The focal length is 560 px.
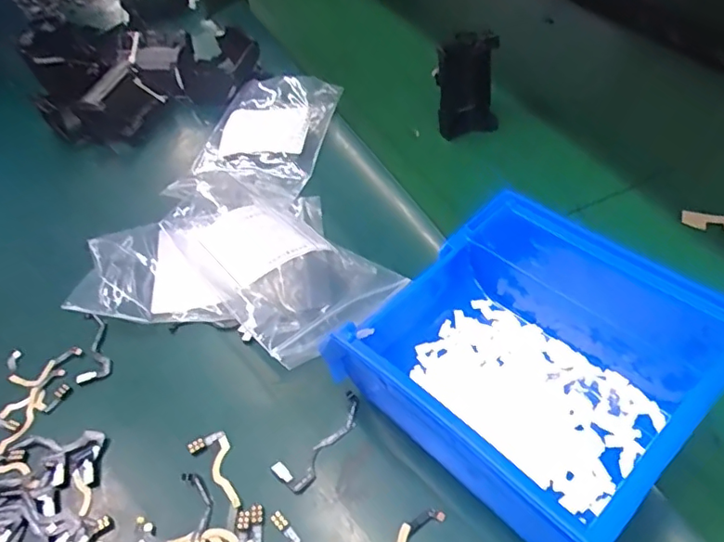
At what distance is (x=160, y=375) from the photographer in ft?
1.051

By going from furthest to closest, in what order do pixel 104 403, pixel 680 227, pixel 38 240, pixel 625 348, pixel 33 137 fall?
pixel 38 240
pixel 33 137
pixel 680 227
pixel 104 403
pixel 625 348

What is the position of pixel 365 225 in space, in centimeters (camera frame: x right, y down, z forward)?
(0.2, -3.0, 37.1)

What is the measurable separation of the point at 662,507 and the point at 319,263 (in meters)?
0.215

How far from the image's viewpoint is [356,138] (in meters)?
0.432

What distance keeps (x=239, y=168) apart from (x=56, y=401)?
0.206 m

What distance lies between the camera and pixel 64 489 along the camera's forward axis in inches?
10.65

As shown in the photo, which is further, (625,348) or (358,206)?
(358,206)

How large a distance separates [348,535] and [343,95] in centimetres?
35.4

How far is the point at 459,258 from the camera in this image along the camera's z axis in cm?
29.2

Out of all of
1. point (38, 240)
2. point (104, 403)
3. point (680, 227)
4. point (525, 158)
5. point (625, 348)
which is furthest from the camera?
point (38, 240)

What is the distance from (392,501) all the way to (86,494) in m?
0.146

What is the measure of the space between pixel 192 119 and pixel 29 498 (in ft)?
1.092

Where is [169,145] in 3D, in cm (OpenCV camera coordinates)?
(-16.8, -11.0, 49.6)

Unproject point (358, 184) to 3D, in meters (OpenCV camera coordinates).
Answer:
(-0.002, -0.060, 0.394)

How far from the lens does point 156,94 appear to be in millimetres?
498

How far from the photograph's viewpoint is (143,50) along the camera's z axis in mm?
532

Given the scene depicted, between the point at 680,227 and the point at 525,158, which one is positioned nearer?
the point at 680,227

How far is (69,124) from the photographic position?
519mm

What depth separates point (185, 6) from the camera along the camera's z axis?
27.25 inches

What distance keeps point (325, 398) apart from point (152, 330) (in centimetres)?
11.9

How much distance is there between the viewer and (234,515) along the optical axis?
0.819 ft

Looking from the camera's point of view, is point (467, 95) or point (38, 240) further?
point (38, 240)
